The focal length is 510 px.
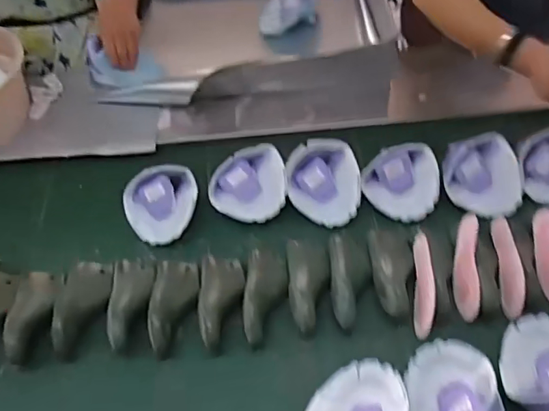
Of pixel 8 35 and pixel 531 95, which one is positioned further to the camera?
pixel 8 35

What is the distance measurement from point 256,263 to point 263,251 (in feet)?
0.11

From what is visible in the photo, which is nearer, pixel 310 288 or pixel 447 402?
pixel 447 402

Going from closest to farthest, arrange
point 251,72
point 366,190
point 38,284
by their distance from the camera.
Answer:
point 38,284
point 366,190
point 251,72

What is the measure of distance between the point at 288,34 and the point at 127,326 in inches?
30.86

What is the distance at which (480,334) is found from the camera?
746 millimetres

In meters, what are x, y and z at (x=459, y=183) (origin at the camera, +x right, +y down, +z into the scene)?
(0.341, -0.040, 0.908)

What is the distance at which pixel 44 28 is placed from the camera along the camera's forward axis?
1214 mm

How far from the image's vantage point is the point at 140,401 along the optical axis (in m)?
0.71

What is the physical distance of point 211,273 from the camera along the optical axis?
2.752 feet

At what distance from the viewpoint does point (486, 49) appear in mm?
939

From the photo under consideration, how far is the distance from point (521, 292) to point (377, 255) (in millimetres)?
231

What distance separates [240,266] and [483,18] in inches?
25.01

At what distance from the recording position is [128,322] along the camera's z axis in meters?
0.78

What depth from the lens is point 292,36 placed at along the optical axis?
1.22 metres

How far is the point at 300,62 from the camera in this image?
1.04 metres

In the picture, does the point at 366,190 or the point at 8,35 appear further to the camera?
the point at 8,35

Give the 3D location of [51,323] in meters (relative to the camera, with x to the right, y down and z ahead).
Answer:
(-0.328, 0.176, 0.785)

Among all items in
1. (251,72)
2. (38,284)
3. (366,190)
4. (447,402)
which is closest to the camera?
(447,402)

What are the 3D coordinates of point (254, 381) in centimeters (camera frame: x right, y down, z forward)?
(-2.9, 25.8, 74.1)

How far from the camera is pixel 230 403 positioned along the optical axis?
714 mm

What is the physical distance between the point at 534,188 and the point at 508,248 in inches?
8.03

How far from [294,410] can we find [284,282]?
20.5 cm
